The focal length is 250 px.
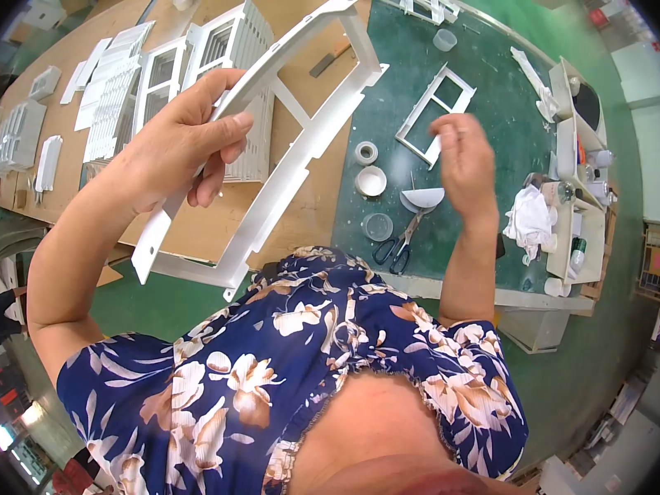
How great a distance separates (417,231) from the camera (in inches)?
24.14

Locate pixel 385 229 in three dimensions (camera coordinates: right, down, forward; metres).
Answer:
(0.128, -0.042, 0.571)

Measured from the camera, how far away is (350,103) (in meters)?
0.251

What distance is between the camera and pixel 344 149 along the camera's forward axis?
57.2 cm

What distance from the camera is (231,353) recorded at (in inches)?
7.63

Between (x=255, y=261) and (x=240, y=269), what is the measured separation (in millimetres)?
351

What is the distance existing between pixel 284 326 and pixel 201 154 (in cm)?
16.7

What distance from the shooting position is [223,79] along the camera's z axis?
14.0 cm

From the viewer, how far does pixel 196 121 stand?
13.2 cm

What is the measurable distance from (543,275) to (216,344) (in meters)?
1.021

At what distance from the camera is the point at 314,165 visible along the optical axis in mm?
568

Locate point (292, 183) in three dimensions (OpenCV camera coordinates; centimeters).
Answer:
(-3.9, -6.5, 25.1)

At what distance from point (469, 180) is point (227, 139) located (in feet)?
0.698

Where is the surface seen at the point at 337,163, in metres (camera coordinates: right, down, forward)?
(0.017, -0.199, 0.576)

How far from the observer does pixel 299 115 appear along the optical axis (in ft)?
0.709

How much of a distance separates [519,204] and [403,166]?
1.337 feet

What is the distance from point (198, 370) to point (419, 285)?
0.569 metres

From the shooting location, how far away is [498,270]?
0.659 metres
